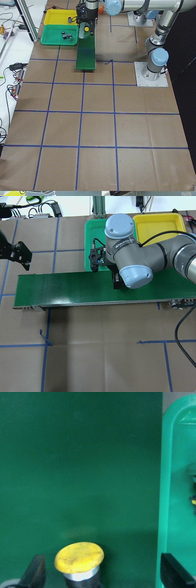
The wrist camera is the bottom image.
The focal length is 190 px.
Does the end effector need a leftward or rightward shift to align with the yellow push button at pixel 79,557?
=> left
